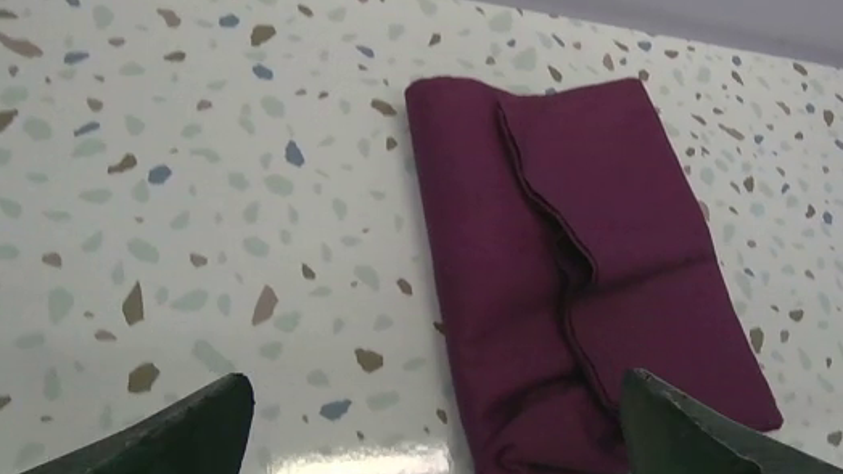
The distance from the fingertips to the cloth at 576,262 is 296 mm.
